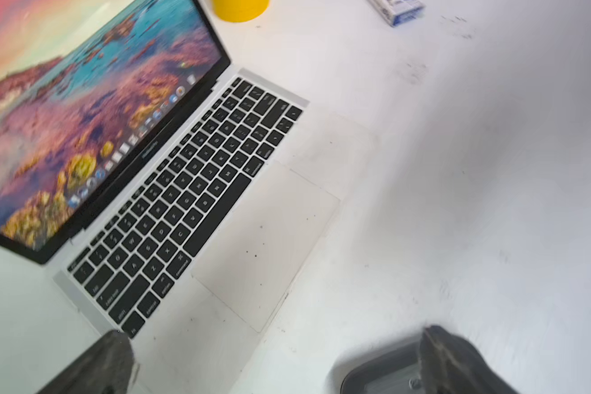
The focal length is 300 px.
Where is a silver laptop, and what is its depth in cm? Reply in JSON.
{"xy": [59, 115], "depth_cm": 27.2}
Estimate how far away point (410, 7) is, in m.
0.40
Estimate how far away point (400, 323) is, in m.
0.25
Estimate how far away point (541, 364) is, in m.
0.23
